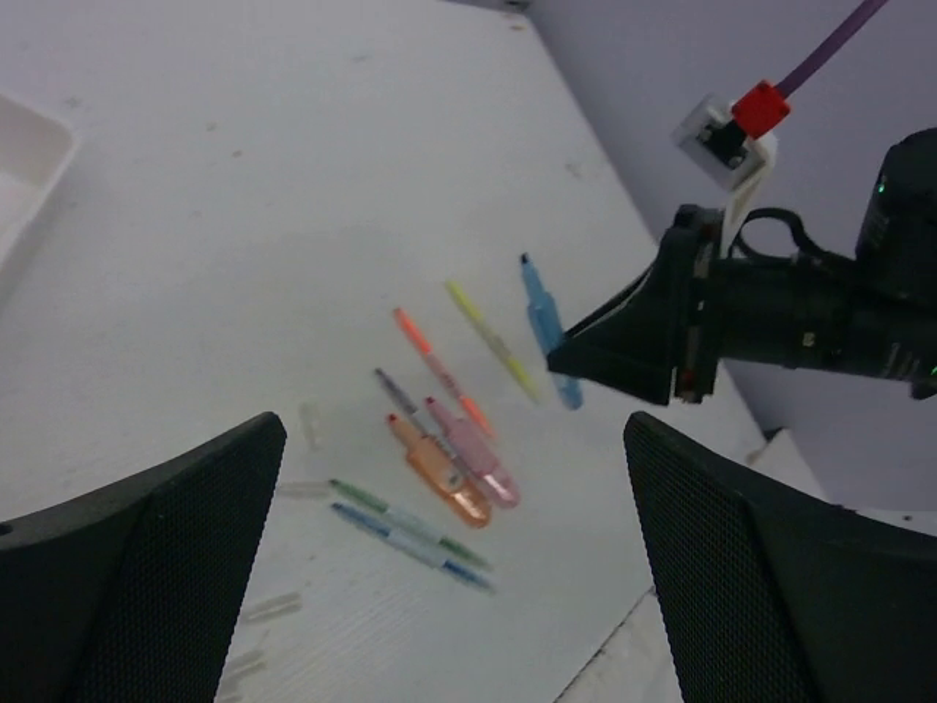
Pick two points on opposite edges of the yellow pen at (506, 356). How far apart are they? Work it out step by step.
Physical size: about 14.2 cm
Endpoints: (446, 281), (540, 399)
Apparent size = sqrt((540 - 446)^2 + (399 - 281)^2) = 151 px
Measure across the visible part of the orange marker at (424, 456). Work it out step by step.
Physical size: about 11.4 cm
Endpoints: (387, 417), (487, 522)
Apparent size = sqrt((487 - 387)^2 + (522 - 417)^2) = 145 px
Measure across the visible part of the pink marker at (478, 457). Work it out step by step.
Physical size: about 10.5 cm
Endpoints: (439, 402), (513, 506)
Apparent size = sqrt((513 - 439)^2 + (506 - 402)^2) = 128 px
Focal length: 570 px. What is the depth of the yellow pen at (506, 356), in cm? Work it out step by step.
Distance from the camera = focal length * physical size / apparent size = 570 * 14.2 / 151 = 53.6 cm
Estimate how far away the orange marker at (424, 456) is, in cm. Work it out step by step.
Distance from the camera = focal length * physical size / apparent size = 570 * 11.4 / 145 = 44.8 cm
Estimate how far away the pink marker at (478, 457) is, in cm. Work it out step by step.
Distance from the camera = focal length * physical size / apparent size = 570 * 10.5 / 128 = 46.8 cm
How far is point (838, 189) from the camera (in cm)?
66.9
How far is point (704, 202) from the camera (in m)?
0.776
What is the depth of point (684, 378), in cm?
31.3
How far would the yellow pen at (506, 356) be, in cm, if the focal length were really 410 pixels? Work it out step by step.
Distance from the camera = focal length * physical size / apparent size = 410 * 14.2 / 151 = 38.6 cm
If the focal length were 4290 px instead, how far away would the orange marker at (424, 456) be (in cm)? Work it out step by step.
Distance from the camera = focal length * physical size / apparent size = 4290 * 11.4 / 145 = 337.3 cm
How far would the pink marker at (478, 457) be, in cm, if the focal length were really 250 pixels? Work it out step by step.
Distance from the camera = focal length * physical size / apparent size = 250 * 10.5 / 128 = 20.5 cm
